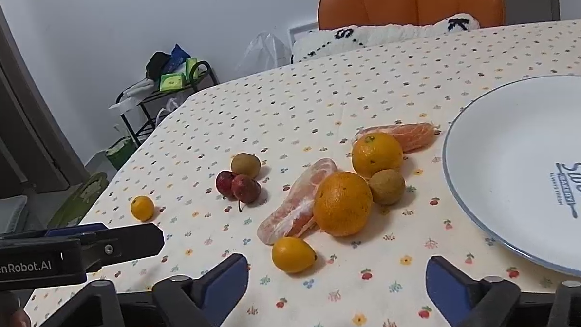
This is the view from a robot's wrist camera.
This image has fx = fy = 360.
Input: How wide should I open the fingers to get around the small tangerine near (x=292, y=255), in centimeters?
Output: It measures about 3cm.
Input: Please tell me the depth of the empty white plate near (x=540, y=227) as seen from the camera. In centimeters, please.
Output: I'd estimate 20cm.
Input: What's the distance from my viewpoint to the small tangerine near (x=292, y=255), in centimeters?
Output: Looks like 23cm.
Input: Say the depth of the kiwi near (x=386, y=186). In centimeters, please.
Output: Depth: 25cm.
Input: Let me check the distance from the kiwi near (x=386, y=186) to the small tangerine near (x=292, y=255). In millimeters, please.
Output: I'd say 80mm.
